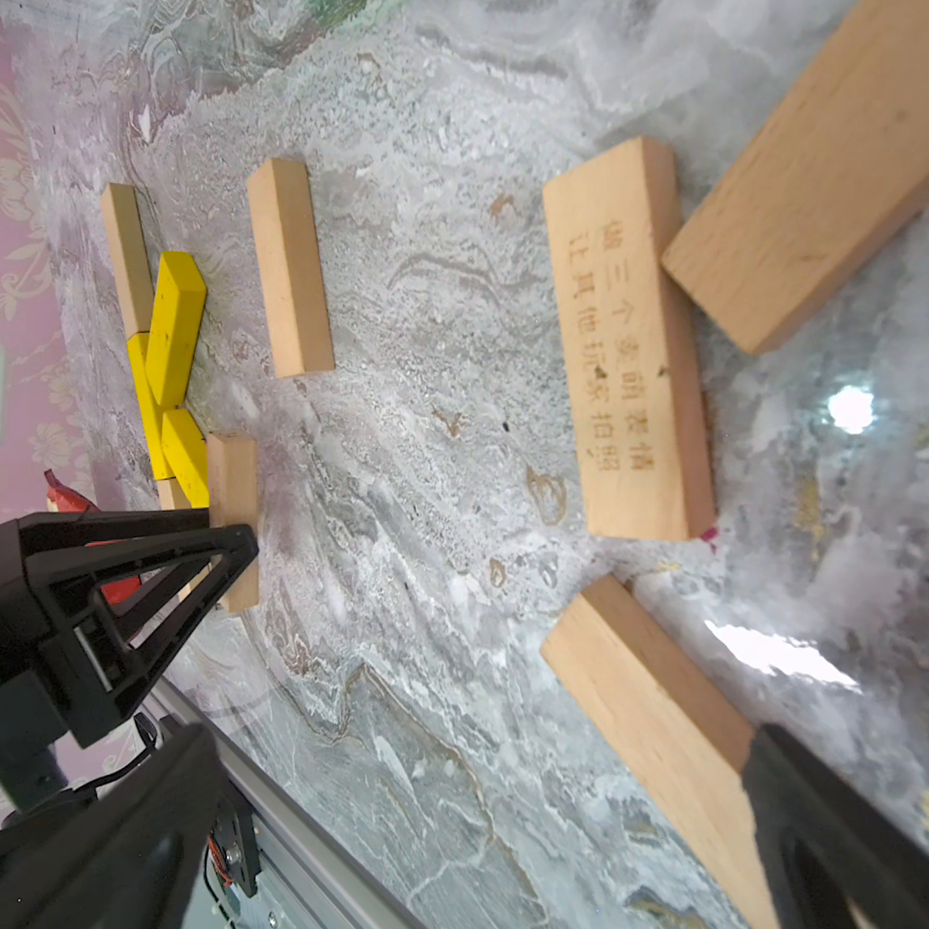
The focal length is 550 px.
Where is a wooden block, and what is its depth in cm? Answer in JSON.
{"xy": [612, 207], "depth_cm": 11.0}
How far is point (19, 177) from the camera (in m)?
0.626
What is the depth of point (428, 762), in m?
0.218
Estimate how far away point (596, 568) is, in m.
0.145
